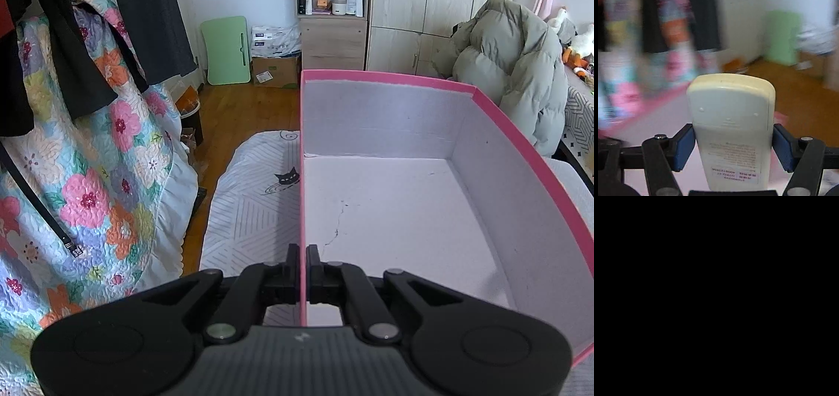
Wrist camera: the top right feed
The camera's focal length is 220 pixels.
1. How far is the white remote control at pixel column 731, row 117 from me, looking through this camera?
12.0 cm.
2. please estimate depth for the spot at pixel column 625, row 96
94.3 cm.
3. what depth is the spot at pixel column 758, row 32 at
239.5 cm.
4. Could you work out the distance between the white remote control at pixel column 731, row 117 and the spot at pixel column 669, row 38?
109.1 cm.
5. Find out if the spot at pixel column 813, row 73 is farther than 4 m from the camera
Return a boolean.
False
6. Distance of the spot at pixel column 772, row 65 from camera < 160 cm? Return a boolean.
False
